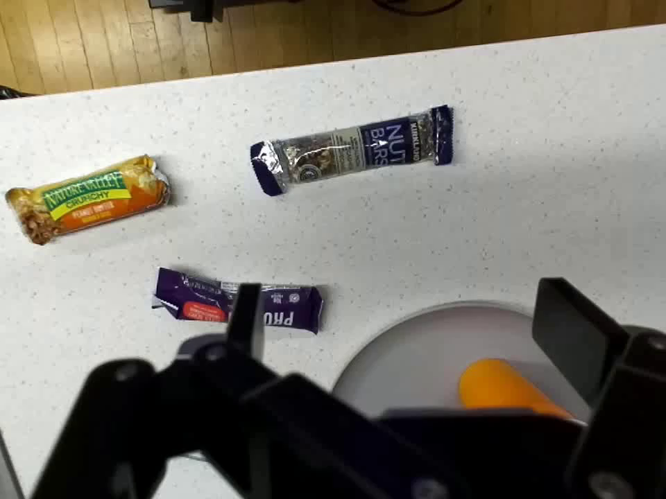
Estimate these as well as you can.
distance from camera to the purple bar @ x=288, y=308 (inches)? The depth is 17.2 inches.
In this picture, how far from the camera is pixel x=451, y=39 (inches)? Close to 49.5 inches.
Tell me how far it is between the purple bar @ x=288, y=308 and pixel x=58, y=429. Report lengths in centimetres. Somewhere around 27.1 centimetres.
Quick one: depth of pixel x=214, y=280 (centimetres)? Roughly 45.0 centimetres.
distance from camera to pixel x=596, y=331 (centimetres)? Looks like 12.8 centimetres.
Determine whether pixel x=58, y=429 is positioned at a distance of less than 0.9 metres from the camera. yes
